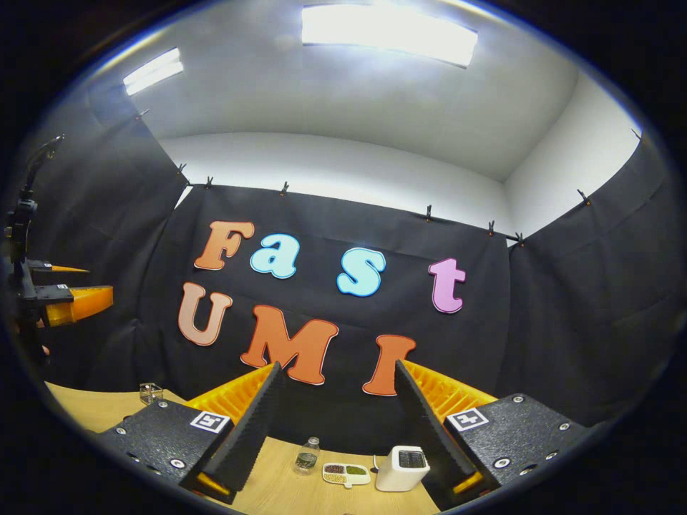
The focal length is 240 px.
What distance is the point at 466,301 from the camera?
84.0cm

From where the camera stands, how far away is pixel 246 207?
1.069 metres

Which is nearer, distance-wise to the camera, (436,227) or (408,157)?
(436,227)

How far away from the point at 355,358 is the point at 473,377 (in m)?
0.492

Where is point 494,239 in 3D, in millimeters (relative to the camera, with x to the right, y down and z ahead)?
(722, -118, 967)

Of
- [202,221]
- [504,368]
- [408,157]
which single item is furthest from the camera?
[408,157]

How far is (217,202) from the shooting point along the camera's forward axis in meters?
1.098

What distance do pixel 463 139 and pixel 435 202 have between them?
812 millimetres

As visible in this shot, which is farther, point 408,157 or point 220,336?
point 408,157

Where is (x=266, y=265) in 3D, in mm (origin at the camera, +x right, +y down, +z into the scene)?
(-313, 29, 929)

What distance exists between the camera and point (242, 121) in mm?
1898

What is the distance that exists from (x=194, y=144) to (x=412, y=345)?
9.472 ft

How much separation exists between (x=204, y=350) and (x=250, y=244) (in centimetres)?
55.5

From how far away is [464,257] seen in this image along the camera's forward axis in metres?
0.921

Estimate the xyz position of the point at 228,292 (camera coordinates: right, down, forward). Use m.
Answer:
(-0.473, 0.157, 0.882)

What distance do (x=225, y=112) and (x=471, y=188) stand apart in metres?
2.593

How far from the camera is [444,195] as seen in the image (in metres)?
1.947

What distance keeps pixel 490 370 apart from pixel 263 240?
45.26 inches

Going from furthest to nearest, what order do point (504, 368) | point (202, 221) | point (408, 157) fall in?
1. point (408, 157)
2. point (202, 221)
3. point (504, 368)

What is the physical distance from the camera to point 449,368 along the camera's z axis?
73.0 cm

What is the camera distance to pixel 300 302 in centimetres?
85.5

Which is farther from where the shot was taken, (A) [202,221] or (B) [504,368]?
(A) [202,221]

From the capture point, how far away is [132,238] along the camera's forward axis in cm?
85.8
